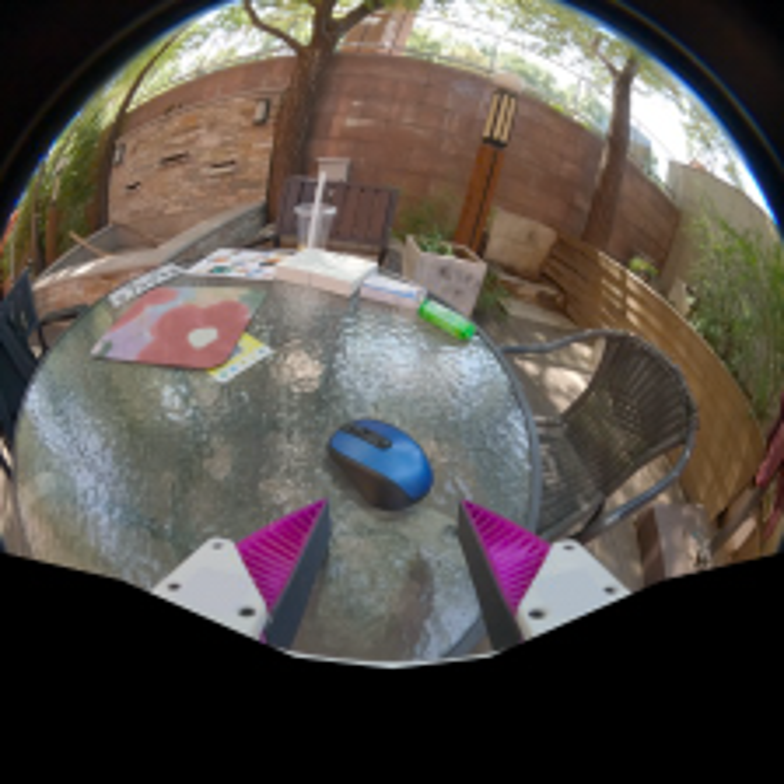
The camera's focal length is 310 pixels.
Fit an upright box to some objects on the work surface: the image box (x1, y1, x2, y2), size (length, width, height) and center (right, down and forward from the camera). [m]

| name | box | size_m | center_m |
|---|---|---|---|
| blue computer mouse | [329, 420, 434, 511] | [0.087, 0.051, 0.030] | [-0.010, 0.058, 0.242] |

